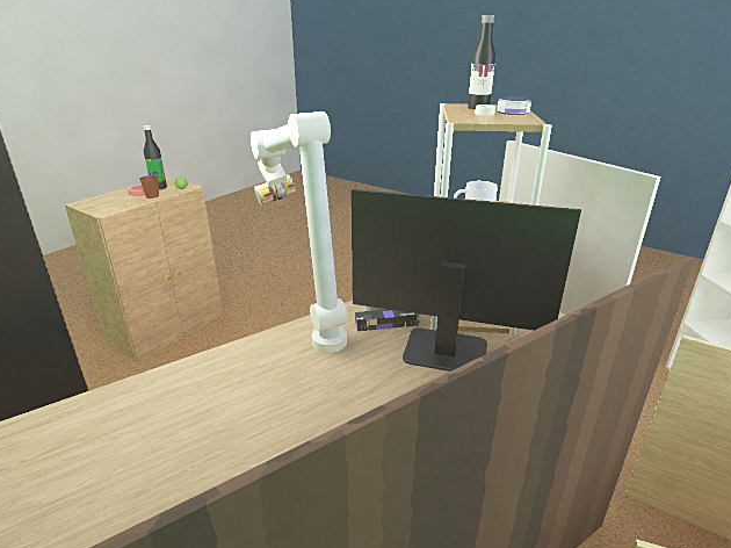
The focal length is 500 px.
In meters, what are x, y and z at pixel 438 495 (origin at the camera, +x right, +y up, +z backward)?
(0.137, -0.416, -0.930)

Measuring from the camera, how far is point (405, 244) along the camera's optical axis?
1263mm

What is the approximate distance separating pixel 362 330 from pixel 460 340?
286mm

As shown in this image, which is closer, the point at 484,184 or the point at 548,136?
the point at 548,136

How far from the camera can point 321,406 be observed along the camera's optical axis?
118.9 cm

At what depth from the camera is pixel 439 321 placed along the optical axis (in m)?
1.31

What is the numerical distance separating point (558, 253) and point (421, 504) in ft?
2.11

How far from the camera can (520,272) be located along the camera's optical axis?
1214 millimetres

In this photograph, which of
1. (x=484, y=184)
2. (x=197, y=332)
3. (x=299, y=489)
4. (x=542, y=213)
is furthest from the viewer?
(x=197, y=332)

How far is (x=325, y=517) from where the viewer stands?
75.3 cm

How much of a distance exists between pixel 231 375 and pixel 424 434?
649 millimetres

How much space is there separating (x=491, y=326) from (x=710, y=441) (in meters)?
0.79

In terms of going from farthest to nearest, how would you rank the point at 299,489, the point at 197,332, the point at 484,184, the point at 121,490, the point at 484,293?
the point at 197,332, the point at 484,184, the point at 484,293, the point at 121,490, the point at 299,489

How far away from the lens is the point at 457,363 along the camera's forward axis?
132.0 cm

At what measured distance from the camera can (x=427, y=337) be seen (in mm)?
1428

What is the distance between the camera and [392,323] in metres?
1.48

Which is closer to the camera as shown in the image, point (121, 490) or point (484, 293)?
point (121, 490)

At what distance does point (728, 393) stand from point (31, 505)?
1.78 metres

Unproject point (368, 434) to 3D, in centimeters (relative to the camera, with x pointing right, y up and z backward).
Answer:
(0.4, -23.9, -73.4)

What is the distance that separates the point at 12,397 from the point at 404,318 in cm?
121.9

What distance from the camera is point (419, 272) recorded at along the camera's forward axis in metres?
1.29

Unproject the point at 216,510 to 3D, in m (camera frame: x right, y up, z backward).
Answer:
(-0.186, -0.295, -0.616)

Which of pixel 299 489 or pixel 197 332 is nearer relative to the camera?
pixel 299 489
